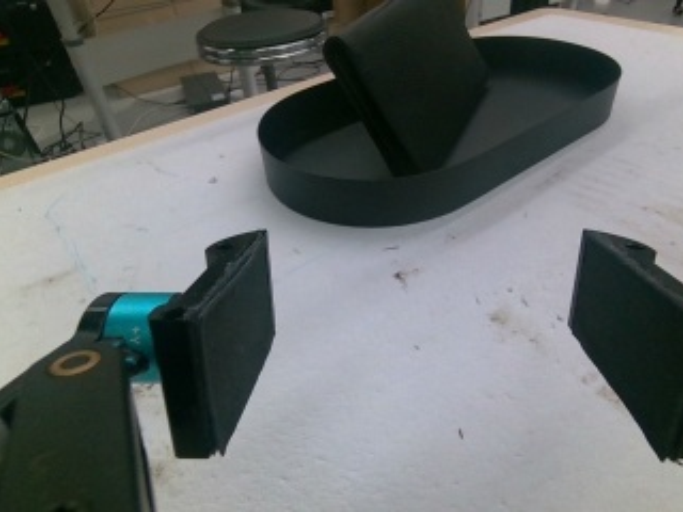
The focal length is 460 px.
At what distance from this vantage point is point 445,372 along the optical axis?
0.576 feet

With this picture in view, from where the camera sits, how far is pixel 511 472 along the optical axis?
0.144 meters

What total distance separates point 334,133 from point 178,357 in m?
0.294

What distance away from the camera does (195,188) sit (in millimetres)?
304

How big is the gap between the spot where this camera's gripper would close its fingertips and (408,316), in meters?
0.091

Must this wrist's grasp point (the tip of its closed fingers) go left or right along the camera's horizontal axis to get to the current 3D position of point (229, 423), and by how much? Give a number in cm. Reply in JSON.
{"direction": "left", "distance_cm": 4.0}

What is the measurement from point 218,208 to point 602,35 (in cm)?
48.4

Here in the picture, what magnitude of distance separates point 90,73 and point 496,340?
1.693 m

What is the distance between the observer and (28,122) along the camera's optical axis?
6.866ft

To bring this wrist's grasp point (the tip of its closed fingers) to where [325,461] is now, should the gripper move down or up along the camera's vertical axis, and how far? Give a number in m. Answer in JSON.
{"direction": "down", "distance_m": 0.062}

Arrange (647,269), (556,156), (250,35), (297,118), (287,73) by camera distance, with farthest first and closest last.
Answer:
(287,73) → (250,35) → (297,118) → (556,156) → (647,269)

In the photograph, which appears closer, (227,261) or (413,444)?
(227,261)

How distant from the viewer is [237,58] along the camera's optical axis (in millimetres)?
1030

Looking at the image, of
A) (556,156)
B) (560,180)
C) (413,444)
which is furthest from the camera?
(556,156)

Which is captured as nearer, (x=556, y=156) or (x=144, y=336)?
(x=144, y=336)

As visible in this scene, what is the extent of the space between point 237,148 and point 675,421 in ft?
1.056

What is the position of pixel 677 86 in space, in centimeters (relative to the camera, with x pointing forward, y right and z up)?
(36.7, 28.6, 14.5)

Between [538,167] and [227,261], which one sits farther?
[538,167]

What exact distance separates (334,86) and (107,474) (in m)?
0.337

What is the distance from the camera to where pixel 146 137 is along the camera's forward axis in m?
0.384

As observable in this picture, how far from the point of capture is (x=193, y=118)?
0.420 meters

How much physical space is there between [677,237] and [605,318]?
17.7 cm

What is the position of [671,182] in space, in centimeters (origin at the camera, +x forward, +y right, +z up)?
(25.9, 19.7, 4.4)

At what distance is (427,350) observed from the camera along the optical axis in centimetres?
18.4

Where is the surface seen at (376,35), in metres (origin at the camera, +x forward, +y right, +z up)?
(0.259, 0.020, 0.125)

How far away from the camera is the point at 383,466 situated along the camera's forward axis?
0.151m

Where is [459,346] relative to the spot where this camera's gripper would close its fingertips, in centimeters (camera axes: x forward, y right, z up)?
(7.3, 2.8, -3.1)
